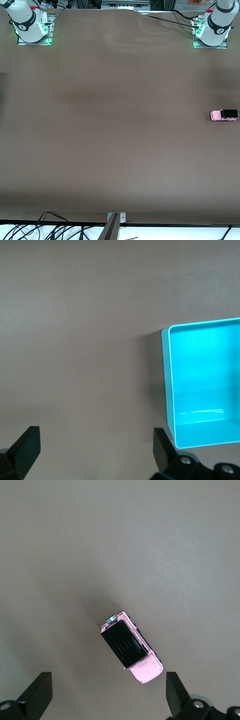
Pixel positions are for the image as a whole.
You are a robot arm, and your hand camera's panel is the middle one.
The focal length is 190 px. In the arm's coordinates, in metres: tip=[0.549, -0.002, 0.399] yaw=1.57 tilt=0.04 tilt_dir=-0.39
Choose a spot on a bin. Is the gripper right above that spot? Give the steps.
Bin: at (169, 390)
Going straight down, the gripper lands at: (108, 360)
Offset right in the image: about 0.167 m
Offset up in the image: about -0.076 m
Image right, in the arm's axes = (cos(yaw), sin(yaw)) = (cos(1.57), sin(1.57)) = (0.001, 1.000)
Image up, in the arm's axes = (-sin(yaw), cos(yaw)) = (-1.000, 0.001)
Move = offset right * image right + offset up * image up = 0.167 * (0.001, 1.000) + (-0.076) * (-1.000, 0.001) = (0.076, 0.167) m
Target = tip + move = (0.549, -0.002) + (0.076, 0.167) = (0.625, 0.165) m
Length of the move = sqrt(0.076^2 + 0.167^2) = 0.183 m
Lined up (within 0.02 m)? 0.183 >= 0.02, so no
